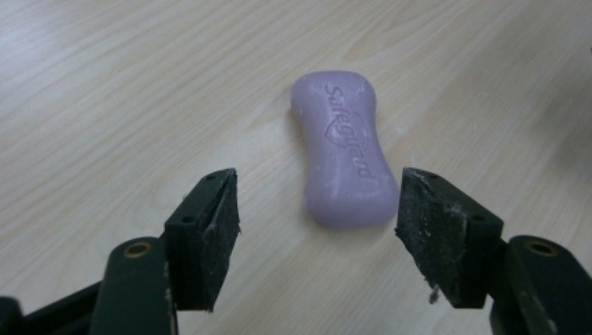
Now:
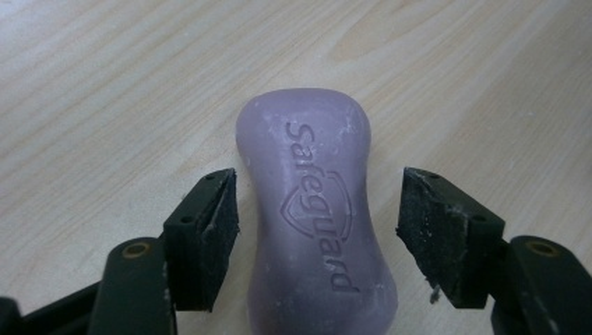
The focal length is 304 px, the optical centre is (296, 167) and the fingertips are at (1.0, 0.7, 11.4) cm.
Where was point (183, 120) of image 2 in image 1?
[251, 96]
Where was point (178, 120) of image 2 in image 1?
[247, 96]
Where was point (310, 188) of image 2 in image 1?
[342, 121]
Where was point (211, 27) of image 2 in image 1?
[265, 40]
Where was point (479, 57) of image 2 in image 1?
[447, 59]
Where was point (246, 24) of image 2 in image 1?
[288, 38]
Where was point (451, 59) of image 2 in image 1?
[428, 59]
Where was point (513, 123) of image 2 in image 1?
[474, 100]
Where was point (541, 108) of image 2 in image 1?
[493, 91]
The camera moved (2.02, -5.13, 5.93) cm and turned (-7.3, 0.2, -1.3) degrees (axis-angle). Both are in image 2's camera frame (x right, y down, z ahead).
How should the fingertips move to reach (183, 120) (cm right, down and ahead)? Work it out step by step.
In image 1: (251, 96)
Lens distortion: small
Without the rotation = (251, 96) rotated by (7.3, -0.2, 1.3) degrees = (250, 53)
Shift in x = 250 - 183 = 67 px
Pixels from centre = 250 - 296 = -46 px
Depth = (focal length * move right - pixels from centre * move ahead) / shift = (304 * 2.02 - (-46) * 5.93) / 67 = (614.08 - (-272.78)) / 67 = 886.86 / 67 = 13.2 cm
Right of the camera = (x - centre x) * depth / focal length = (183 - 296) * 13.2 / 304 = -4.9 cm
Down from the camera = (y - centre y) * depth / focal length = (120 - 167) * 13.2 / 304 = -2.0 cm
From the fingertips = (right, down, depth) - fingertips = (-4.9, -2.0, 13.2) - (1.0, 0.7, 11.4) = (-5.9, -2.7, 1.8) cm
Between the fingers? no
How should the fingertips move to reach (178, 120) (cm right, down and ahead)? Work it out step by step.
In image 1: (247, 96)
Lens distortion: small
Without the rotation = (247, 96) rotated by (7.3, -0.2, 1.3) degrees = (246, 52)
Shift in x = 246 - 178 = 68 px
Pixels from centre = 246 - 296 = -50 px
Depth = (focal length * move right - pixels from centre * move ahead) / shift = (304 * 2.02 - (-50) * 5.93) / 68 = (614.08 - (-296.5)) / 68 = 910.58 / 68 = 13.4 cm
Right of the camera = (x - centre x) * depth / focal length = (178 - 296) * 13.4 / 304 = -5.2 cm
Down from the camera = (y - centre y) * depth / focal length = (120 - 167) * 13.4 / 304 = -2.1 cm
From the fingertips = (right, down, depth) - fingertips = (-5.2, -2.1, 13.4) - (1.0, 0.7, 11.4) = (-6.2, -2.8, 2.0) cm
Between the fingers? no
